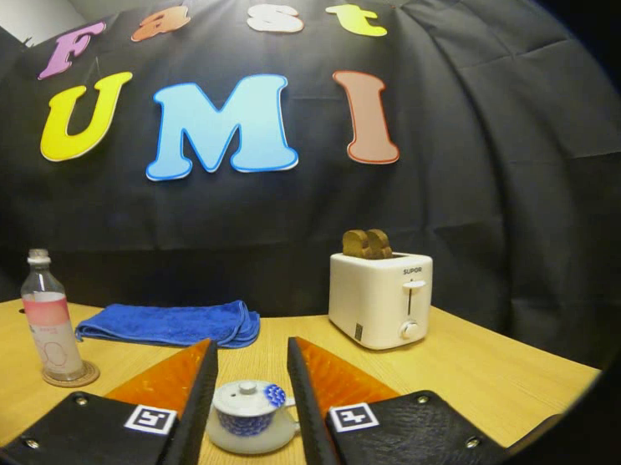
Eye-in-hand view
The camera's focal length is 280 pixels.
Let me know whether the spot at x=195, y=200 is farther from the camera than 1 meter. Answer yes or no.

No.

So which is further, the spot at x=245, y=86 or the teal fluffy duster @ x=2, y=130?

Not visible.

The spot at x=169, y=318 is how far from the camera? (Unit: m)

0.450

Depth of the small white teapot @ x=249, y=422 from the viewer? (Unit: m)

0.105

Which is nearer in depth, the spot at x=336, y=216 or the bottle @ x=51, y=333?

bottle @ x=51, y=333

Check whether the camera can see a white toaster. Answer yes or no.

Yes.

